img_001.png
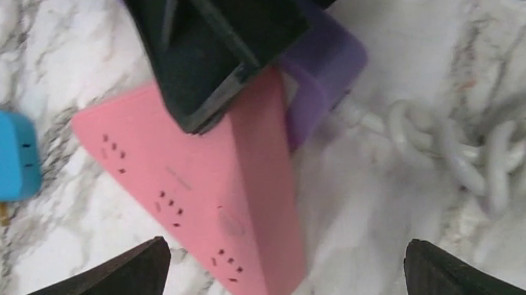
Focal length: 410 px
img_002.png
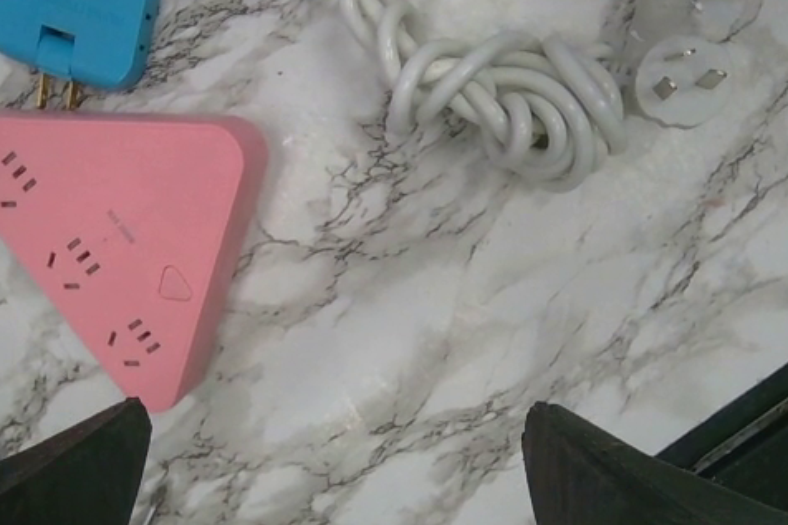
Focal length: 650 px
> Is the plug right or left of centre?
Right
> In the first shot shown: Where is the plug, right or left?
Left
